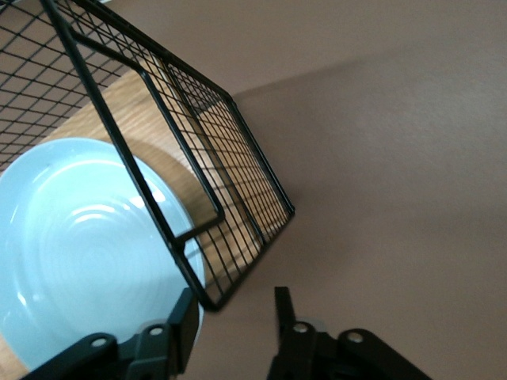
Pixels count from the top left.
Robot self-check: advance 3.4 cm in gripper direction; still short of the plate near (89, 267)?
yes

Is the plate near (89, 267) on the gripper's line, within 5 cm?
no

